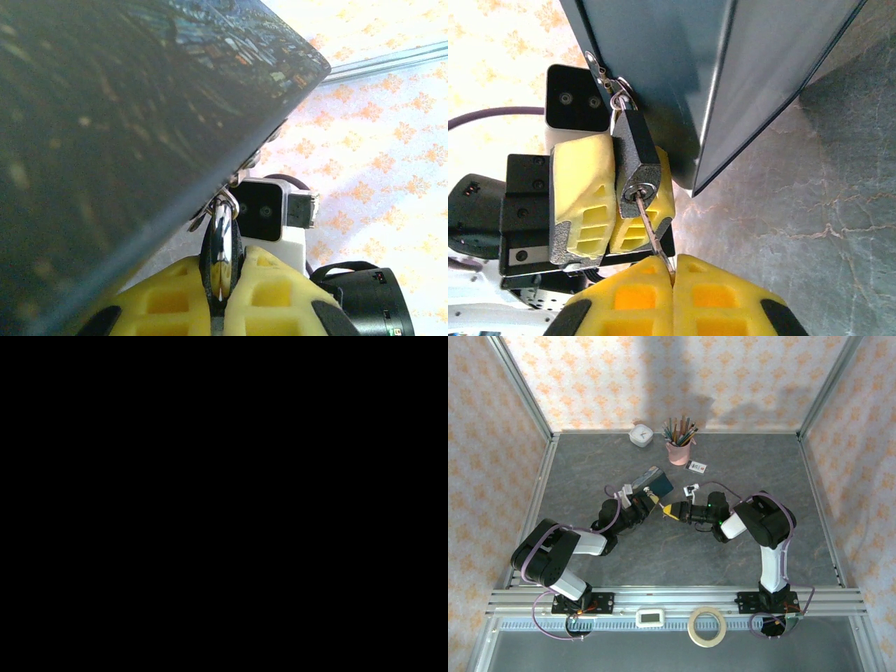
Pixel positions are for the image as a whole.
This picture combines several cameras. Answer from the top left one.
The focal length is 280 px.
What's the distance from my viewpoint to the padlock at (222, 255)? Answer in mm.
Roughly 78 millimetres.

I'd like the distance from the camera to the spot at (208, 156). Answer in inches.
Roughly 3.0 inches.

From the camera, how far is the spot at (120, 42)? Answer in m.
Roughly 0.080 metres.

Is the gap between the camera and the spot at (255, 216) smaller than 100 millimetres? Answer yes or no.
No.

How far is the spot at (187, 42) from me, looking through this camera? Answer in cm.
Roughly 9.2 centimetres.

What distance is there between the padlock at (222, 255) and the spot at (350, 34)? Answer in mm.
Roughly 734 millimetres.

